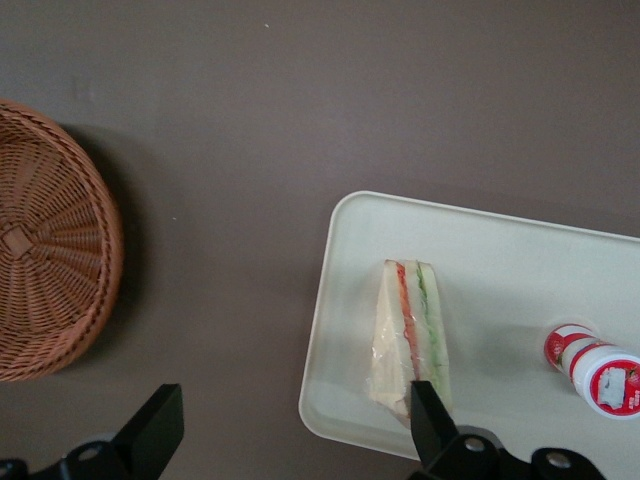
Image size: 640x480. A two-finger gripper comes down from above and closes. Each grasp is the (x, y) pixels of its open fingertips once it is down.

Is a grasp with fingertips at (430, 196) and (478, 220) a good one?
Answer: No

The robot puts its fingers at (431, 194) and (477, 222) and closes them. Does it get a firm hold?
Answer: No

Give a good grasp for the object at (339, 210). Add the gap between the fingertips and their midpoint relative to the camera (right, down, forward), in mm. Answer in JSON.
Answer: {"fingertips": [[445, 233], [459, 182]], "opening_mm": 52, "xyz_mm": [126, -37, 379]}

